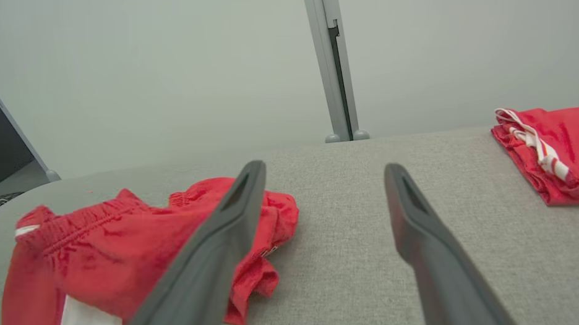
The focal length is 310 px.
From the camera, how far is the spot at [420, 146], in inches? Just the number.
14.6
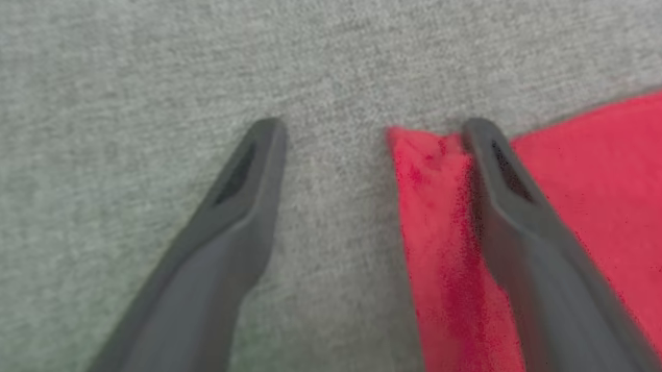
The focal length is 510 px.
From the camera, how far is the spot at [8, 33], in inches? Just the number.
4.0
